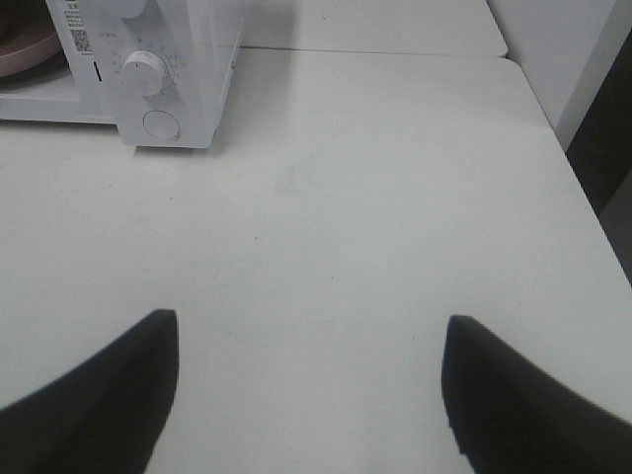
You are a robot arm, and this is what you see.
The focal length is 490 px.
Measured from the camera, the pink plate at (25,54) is 52.4 centimetres away.
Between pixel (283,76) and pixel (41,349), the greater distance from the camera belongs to pixel (283,76).
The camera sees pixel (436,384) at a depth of 36.7 centimetres.
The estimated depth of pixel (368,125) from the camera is 58.3 centimetres.
